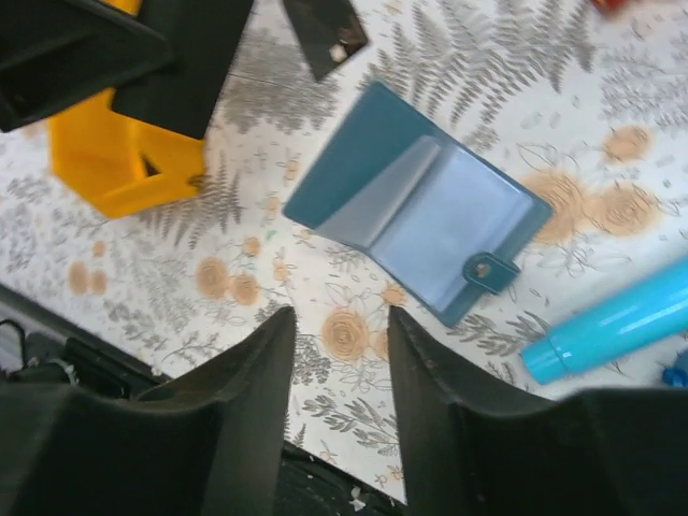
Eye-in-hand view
The surface at [30, 73] is how far from the camera? No need to be exact. Spell it out.

Nineteen centimetres

The surface at [455, 177] or the surface at [361, 489], which one's closer?

The surface at [455, 177]

How much extra distance from the camera does the surface at [604, 89] have compared with the surface at [234, 352]? No need to be exact. Spell it out.

Fifteen centimetres

From where the camera sits, does the surface at [456, 454] lie nearer than the surface at [630, 155]? Yes or no?

Yes

I'd like to know the distance between the surface at [456, 454] and the surface at [30, 73]. No need to be exact. Spell it out.

Twenty-three centimetres

Give me the direct distance from the surface at [361, 489] to the surface at [234, 352]. No need to be exact. Spell it out.

Twenty-nine centimetres

